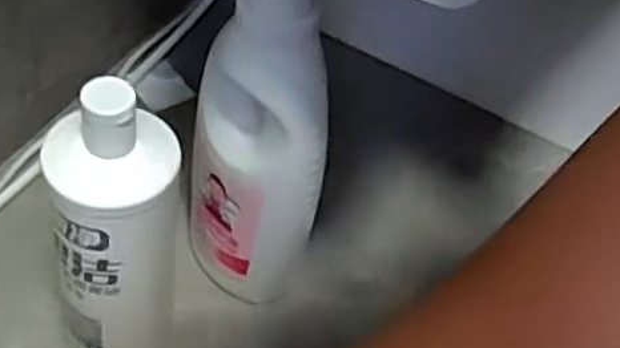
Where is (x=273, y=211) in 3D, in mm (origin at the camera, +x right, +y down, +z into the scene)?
(-25, 26, 542)

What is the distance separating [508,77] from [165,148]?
1.480ft

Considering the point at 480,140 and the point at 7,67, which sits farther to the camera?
the point at 480,140

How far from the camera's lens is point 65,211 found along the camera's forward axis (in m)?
0.407

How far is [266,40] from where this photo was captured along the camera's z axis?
1.537 feet

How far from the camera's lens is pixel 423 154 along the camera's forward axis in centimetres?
79.6

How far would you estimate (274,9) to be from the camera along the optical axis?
453mm

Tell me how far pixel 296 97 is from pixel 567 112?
0.383m

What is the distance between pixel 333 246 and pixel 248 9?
271 millimetres

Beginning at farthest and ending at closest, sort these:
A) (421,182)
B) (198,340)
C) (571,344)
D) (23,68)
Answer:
1. (421,182)
2. (23,68)
3. (198,340)
4. (571,344)

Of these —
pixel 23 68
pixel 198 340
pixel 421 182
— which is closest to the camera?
pixel 198 340

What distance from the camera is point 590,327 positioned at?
1.017 feet

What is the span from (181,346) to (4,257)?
6.38 inches

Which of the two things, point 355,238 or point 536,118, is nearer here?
point 355,238

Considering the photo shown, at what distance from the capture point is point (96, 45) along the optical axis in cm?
77.0

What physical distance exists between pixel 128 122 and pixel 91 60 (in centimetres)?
41.0

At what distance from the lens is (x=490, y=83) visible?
791 mm

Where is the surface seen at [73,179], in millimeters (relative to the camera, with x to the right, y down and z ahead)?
(-121, 3, 402)

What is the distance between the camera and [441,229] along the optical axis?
77.4 cm

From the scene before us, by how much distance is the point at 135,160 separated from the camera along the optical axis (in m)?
0.414

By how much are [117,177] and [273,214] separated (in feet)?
0.521

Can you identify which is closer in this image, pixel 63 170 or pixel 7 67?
pixel 63 170

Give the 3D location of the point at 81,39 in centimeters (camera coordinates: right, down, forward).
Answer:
(-21.7, -12.8, 75.4)
